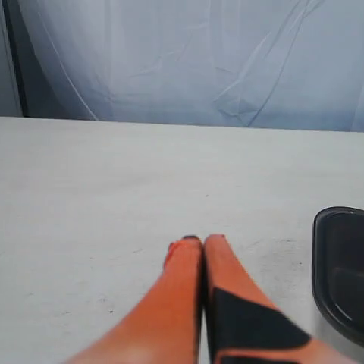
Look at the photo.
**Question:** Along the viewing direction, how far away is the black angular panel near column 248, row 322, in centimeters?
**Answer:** 7.2 centimeters

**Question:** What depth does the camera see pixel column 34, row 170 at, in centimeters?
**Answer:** 51.1 centimeters

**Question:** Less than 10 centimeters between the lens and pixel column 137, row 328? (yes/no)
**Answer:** yes

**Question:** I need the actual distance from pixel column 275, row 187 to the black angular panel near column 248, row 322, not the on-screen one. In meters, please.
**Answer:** 0.451 meters

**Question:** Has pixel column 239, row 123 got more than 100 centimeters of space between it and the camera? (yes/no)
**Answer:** no

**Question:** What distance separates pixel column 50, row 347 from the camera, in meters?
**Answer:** 0.297 meters

